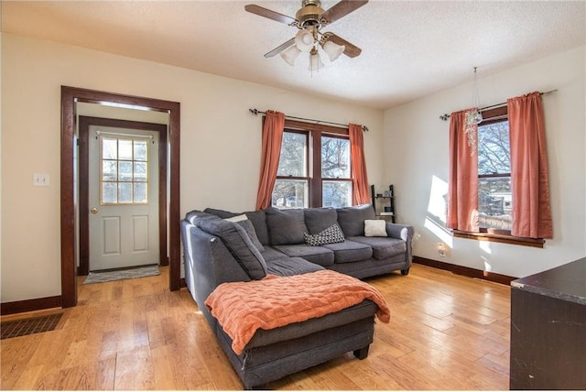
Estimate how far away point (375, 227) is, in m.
4.059
